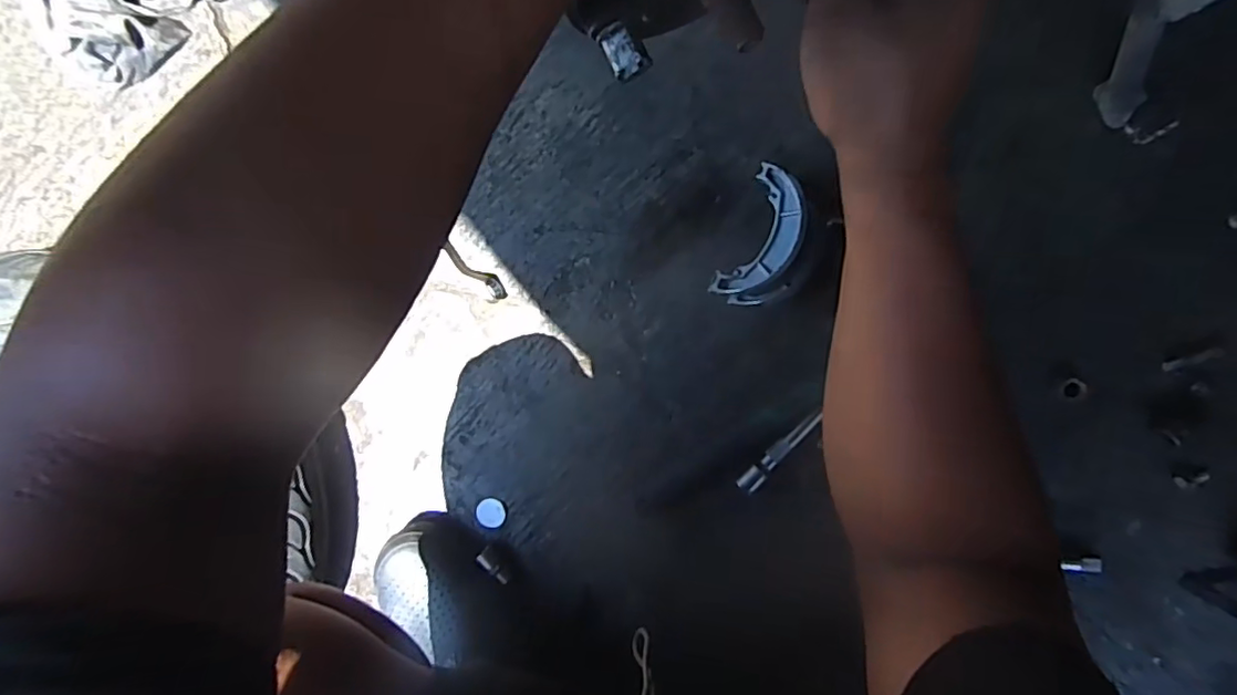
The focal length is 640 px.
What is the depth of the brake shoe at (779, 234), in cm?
55.1
